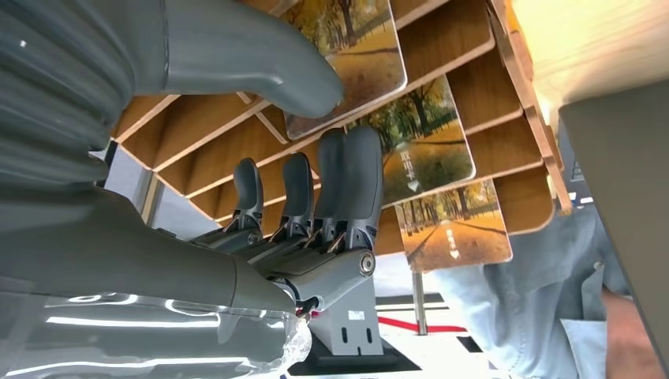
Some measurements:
**Question:** I want to know how far point x=223, y=193 is from the camera.
**Answer:** About 20.5 cm

